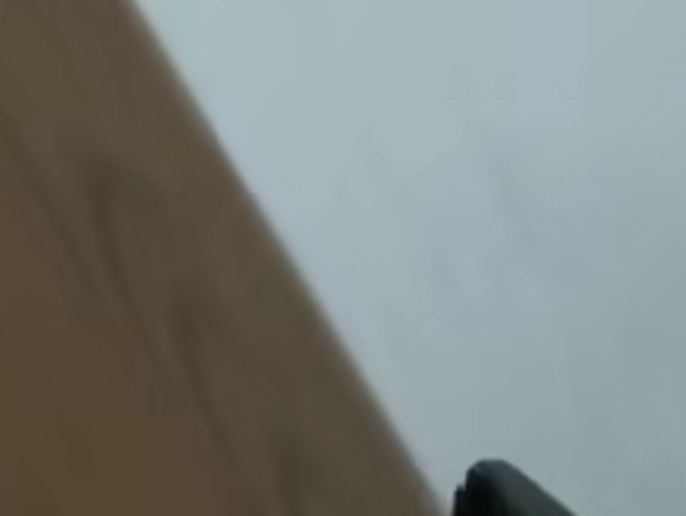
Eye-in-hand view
Operator: Camera-to-point (41, 278) range in cm? Round it. Spell it out.
Robot: Forty-two centimetres
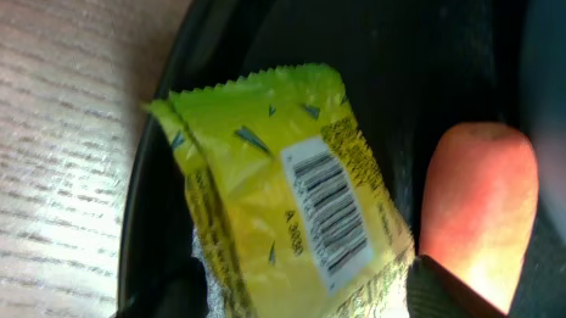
Operator: Camera-to-point (480, 26) range in cm? Round it. Spell it out.
Robot: Twelve centimetres
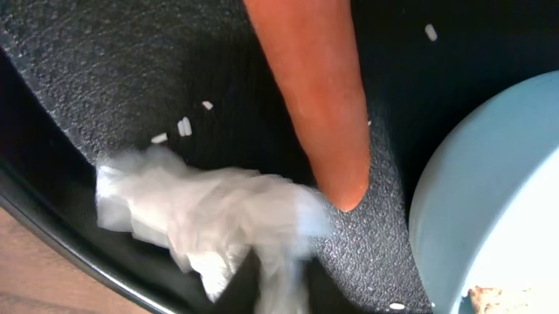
Operator: Camera-to-point (61, 48) range in cm? Round it. Spell it out.
Robot: Eight centimetres
